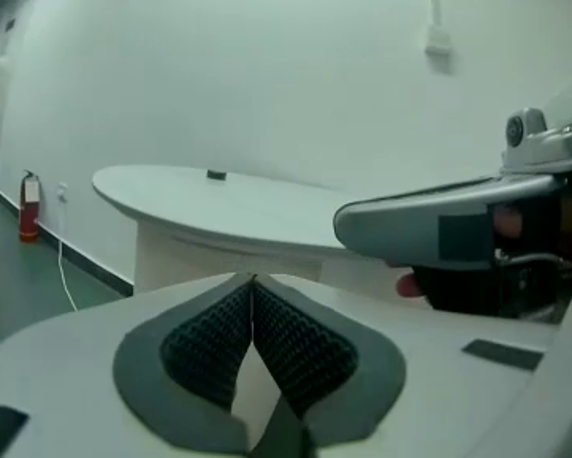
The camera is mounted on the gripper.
The red fire extinguisher at (29,206) has a depth from the camera of 0.970m.
The point at (425,121) has a depth from the camera of 0.690m.
The point at (282,29) has a depth from the camera of 0.663m.
